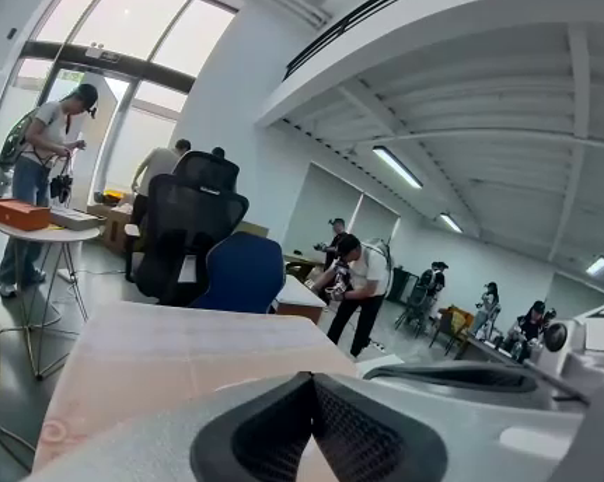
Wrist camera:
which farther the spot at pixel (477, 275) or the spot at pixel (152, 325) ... The spot at pixel (477, 275)
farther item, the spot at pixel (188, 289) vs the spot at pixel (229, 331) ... The spot at pixel (188, 289)
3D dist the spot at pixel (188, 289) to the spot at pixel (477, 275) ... 578.0 cm
